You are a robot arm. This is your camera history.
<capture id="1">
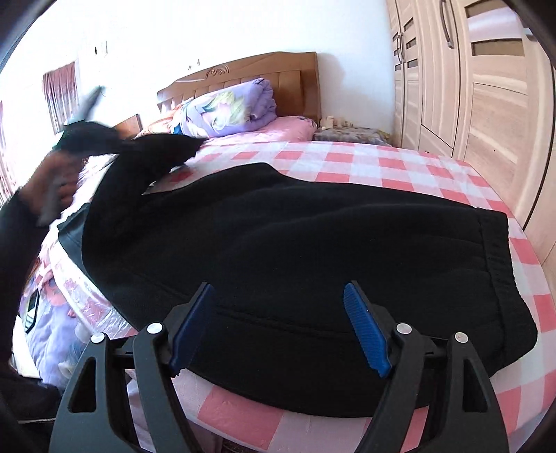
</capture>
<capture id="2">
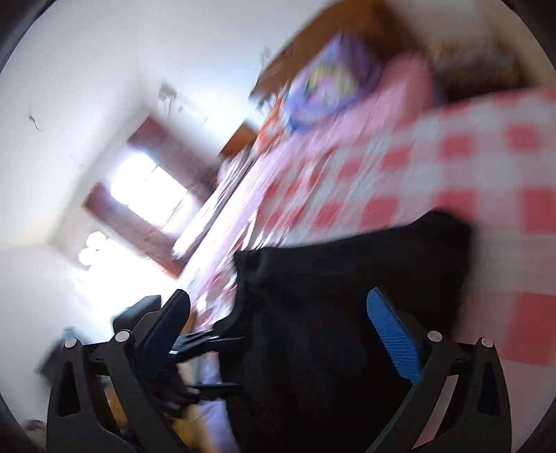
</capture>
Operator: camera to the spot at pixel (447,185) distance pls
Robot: Estimated at 8.2 in.
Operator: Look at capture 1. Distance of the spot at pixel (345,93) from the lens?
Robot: 55.9 in, roughly.
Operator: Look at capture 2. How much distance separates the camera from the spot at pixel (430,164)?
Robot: I'd estimate 9.8 in.
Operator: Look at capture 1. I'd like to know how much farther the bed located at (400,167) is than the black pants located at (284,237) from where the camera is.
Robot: That's about 6.0 in.
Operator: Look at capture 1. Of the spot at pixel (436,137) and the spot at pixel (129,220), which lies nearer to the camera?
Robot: The spot at pixel (129,220) is closer to the camera.
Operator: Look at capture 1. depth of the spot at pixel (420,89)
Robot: Close to 26.3 in.
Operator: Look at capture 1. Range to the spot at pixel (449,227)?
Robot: Close to 7.5 in.
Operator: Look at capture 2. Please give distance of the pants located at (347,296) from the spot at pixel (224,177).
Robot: Straight line: 137.7 in.
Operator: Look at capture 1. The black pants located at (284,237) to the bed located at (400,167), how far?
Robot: The distance is about 12.4 in.
